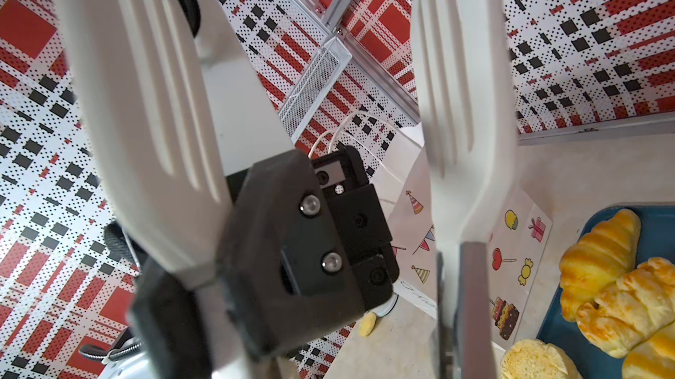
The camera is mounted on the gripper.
Measured end to end, the croissant near (601, 257) is approximately 12 cm.
